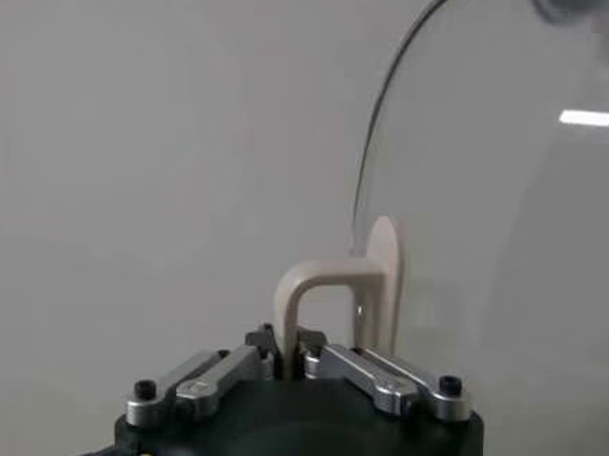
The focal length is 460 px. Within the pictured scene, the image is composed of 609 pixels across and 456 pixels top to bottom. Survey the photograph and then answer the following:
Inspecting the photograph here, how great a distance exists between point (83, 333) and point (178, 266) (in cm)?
21.9

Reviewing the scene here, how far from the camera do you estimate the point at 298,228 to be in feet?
2.130

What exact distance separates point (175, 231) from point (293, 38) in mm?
316

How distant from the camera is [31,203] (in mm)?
702

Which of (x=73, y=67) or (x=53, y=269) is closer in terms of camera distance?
(x=73, y=67)

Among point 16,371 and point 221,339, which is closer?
point 221,339

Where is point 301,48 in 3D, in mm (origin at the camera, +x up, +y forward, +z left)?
(233, 602, 5)

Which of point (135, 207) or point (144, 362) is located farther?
point (144, 362)

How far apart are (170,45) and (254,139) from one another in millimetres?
176

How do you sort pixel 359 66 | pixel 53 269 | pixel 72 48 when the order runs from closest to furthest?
pixel 359 66 → pixel 72 48 → pixel 53 269

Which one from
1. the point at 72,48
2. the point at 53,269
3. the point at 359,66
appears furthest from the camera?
the point at 53,269

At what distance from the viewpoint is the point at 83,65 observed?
0.648 m

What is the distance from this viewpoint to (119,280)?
0.705 meters

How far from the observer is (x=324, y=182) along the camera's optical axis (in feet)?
2.075

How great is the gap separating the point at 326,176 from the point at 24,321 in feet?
1.888

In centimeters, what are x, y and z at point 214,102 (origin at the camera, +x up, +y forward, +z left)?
(17.3, 63.1, 12.5)

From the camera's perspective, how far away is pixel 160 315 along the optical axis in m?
0.707

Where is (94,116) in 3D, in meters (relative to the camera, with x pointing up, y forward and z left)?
(0.166, 0.659, 0.314)

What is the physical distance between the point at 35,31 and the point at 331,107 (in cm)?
45.5

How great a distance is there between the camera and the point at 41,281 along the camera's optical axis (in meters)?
0.727

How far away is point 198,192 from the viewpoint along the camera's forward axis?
2.162 ft

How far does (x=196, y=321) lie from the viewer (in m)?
0.700

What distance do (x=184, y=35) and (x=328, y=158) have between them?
0.260 m
